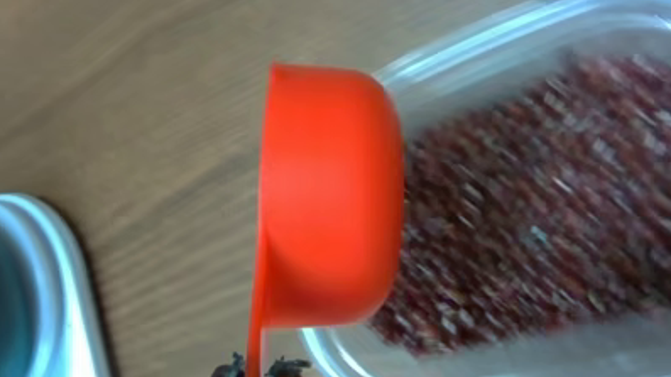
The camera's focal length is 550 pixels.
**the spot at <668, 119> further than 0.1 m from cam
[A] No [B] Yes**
B

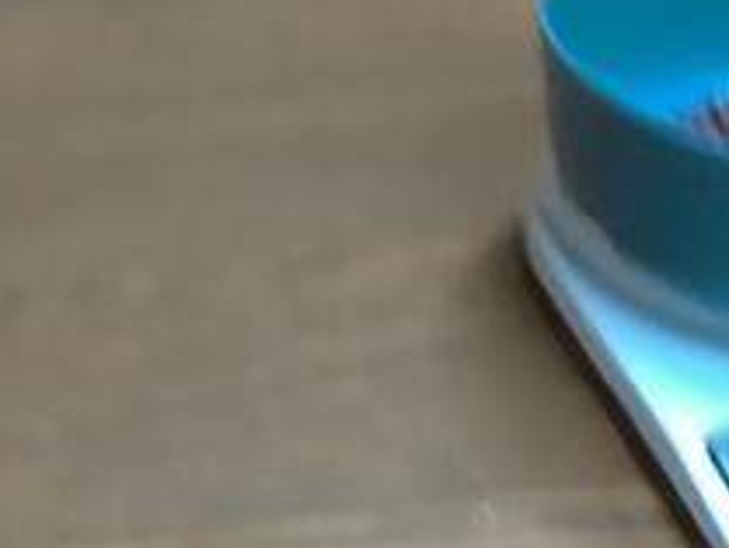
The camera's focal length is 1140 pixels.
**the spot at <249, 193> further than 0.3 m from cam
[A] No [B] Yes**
B

